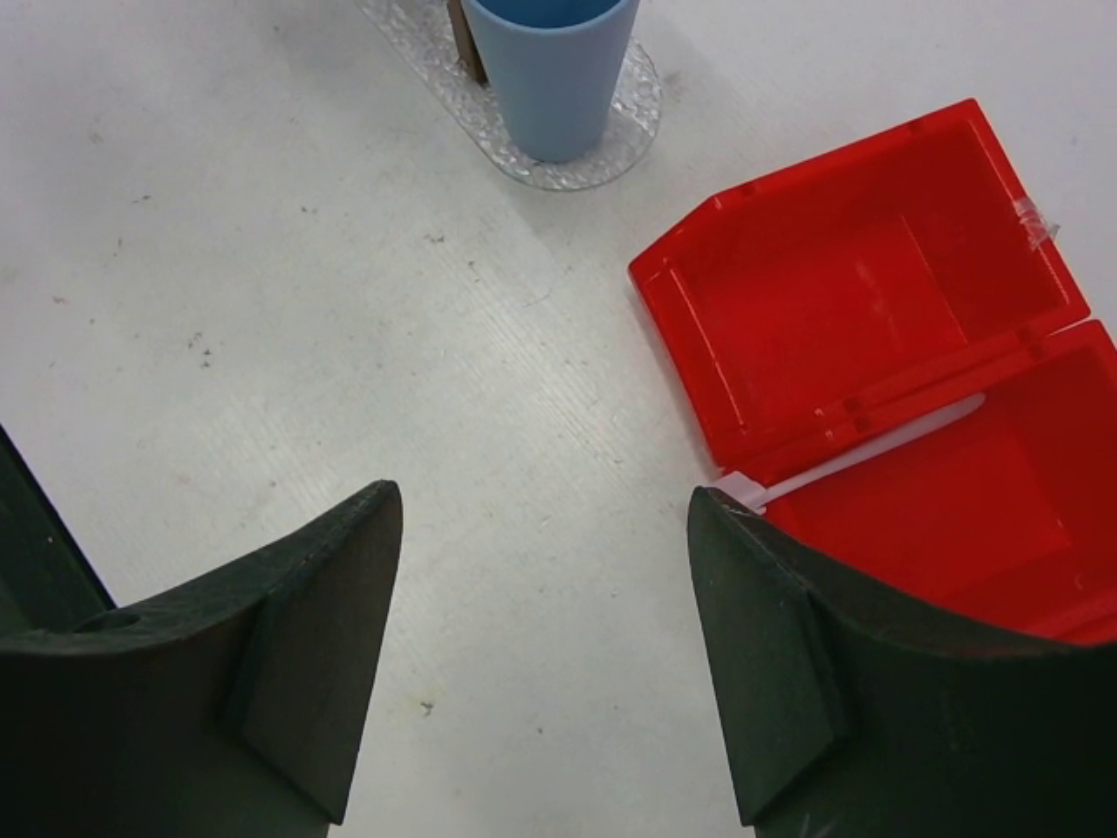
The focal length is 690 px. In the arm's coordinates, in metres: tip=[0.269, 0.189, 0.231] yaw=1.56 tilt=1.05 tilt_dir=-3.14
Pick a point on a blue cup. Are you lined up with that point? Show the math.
Blue cup: at (552, 53)
Spot straight below the gripper: (553, 529)
Gap right in the image ~ -0.001 m
Gap up in the image ~ 0.198 m
Image right, in the arm's axes = (cos(yaw), sin(yaw)) = (cos(1.56), sin(1.56)) = (0.011, 1.000)
Image up, in the arm's axes = (-sin(yaw), cos(yaw)) = (-1.000, 0.011)
Move = gap right * image right + gap up * image up = -0.001 * (0.011, 1.000) + 0.198 * (-1.000, 0.011) = (-0.198, 0.001) m
Target = tip + move = (0.269, 0.189) + (-0.198, 0.001) = (0.071, 0.190) m
Length of the move = sqrt((-0.198)**2 + 0.001**2) = 0.198 m
Lined up (within 0.02 m)? 0.198 >= 0.02, so no
